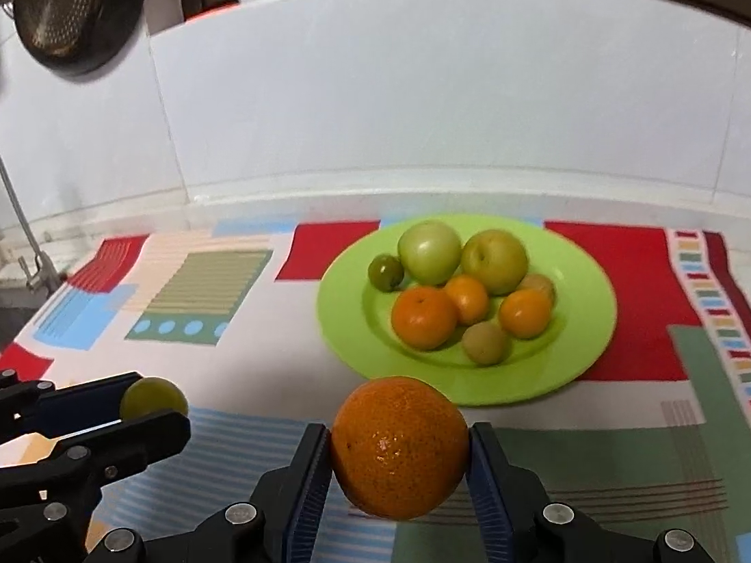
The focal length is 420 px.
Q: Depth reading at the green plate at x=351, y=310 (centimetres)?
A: ~30.0cm
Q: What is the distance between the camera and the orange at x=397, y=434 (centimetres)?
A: ~10.0cm
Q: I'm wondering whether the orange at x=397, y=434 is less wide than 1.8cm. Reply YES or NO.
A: NO
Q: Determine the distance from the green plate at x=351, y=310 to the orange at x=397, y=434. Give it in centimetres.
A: ~20.5cm
